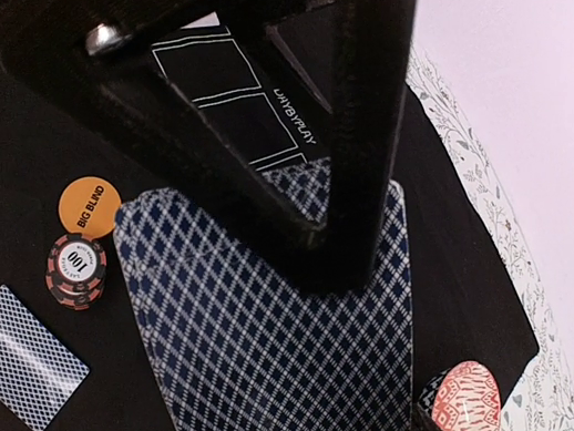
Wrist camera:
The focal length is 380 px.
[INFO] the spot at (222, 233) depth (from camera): 7.1 cm.
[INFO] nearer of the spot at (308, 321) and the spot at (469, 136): The spot at (308, 321).
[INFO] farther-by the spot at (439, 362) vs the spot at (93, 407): 15.4 cm.
